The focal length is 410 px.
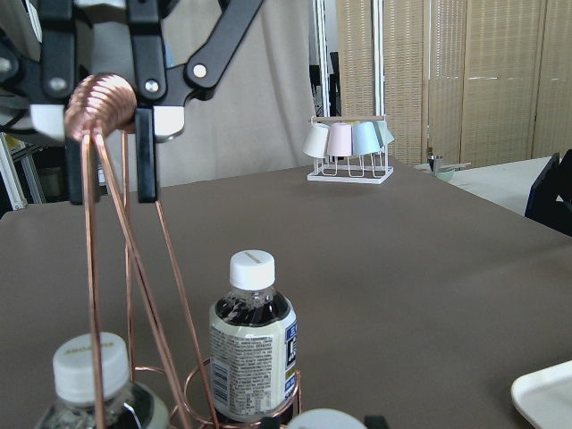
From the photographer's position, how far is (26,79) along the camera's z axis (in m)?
0.15

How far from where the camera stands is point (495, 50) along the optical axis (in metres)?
2.03

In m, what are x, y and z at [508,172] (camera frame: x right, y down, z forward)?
(0.774, -0.144, 1.445)

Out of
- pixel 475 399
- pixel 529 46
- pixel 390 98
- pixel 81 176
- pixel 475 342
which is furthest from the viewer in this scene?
pixel 529 46

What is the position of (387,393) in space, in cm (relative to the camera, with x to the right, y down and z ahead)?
(10.5, 19.0, 43.4)

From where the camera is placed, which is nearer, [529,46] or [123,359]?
[123,359]

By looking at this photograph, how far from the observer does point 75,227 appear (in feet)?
3.42

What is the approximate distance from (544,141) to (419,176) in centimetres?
147.7

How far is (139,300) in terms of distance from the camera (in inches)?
26.21

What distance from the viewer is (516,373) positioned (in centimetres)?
44.1

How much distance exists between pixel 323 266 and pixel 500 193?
80.8 centimetres

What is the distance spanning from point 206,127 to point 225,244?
3.834 feet

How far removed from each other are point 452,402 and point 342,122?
0.87 metres

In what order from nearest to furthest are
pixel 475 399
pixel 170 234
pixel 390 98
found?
pixel 475 399
pixel 170 234
pixel 390 98

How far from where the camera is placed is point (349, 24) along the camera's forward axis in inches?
72.02

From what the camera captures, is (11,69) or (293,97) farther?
(293,97)

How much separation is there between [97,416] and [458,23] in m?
2.19

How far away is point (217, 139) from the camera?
1916mm

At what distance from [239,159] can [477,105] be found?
1.25 metres

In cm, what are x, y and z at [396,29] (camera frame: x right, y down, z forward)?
(46.2, -77.5, 174.5)

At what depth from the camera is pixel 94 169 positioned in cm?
14.3

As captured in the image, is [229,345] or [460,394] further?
[460,394]

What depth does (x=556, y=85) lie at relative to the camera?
82.87 inches
